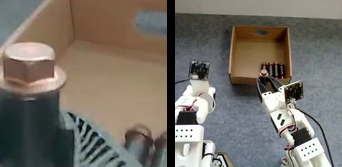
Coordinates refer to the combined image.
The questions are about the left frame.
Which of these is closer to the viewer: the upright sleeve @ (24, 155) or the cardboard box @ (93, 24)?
the upright sleeve

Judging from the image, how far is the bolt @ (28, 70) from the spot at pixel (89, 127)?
2.5 cm

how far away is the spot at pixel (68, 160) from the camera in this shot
11.6 cm

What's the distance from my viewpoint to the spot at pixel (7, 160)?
11.7 cm

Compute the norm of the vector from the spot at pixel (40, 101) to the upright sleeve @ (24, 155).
1.9 cm

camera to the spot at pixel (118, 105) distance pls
32.6 cm

